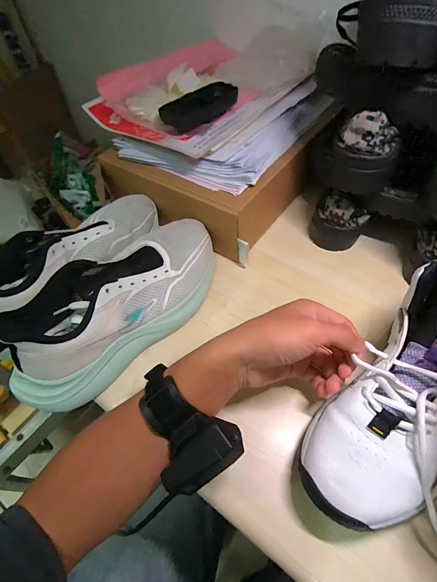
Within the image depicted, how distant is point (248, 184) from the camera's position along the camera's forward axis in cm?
39.4

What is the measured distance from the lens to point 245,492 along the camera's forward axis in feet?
0.892

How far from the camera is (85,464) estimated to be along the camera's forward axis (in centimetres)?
24.2

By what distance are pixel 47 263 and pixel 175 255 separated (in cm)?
14.2

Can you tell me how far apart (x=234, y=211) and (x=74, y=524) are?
348 mm

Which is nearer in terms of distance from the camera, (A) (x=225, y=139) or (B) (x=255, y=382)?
(B) (x=255, y=382)

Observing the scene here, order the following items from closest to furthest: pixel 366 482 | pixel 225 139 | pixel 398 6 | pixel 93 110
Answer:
pixel 366 482 < pixel 398 6 < pixel 225 139 < pixel 93 110

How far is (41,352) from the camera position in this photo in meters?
0.272

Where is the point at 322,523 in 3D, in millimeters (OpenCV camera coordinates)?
(90, 201, 252)

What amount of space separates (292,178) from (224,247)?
157 millimetres

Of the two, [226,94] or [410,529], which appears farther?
[226,94]

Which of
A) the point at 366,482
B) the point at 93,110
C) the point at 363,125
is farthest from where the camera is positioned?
the point at 93,110

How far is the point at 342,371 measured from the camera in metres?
0.270

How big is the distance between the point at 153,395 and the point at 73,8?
1.116m

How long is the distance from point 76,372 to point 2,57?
105.2 centimetres

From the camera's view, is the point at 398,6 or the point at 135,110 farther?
the point at 135,110

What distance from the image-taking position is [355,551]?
0.237 meters

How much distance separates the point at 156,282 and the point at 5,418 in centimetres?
55.7

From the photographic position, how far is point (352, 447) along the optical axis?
0.780ft

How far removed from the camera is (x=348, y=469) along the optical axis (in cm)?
23.0

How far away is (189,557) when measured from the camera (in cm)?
41.7

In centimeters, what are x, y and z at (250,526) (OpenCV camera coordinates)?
(2.8, 21.0, 26.0)

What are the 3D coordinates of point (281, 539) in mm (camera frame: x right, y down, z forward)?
(54, 215, 251)
